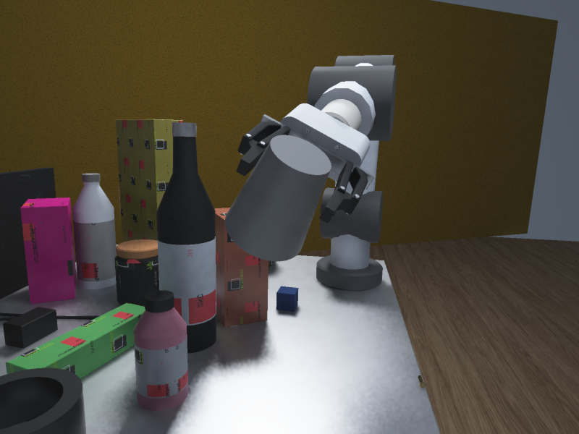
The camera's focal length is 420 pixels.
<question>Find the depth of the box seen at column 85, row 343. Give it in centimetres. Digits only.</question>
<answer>50.1</answer>
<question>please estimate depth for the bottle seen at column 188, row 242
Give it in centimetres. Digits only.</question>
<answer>53.1</answer>
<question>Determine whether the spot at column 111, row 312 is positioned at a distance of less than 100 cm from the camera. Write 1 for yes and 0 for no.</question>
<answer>1</answer>
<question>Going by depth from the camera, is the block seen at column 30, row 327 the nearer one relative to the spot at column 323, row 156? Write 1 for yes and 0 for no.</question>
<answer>0</answer>
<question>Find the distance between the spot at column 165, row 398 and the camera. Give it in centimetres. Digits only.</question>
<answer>44.5</answer>
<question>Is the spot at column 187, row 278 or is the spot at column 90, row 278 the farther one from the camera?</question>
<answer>spot at column 90, row 278</answer>
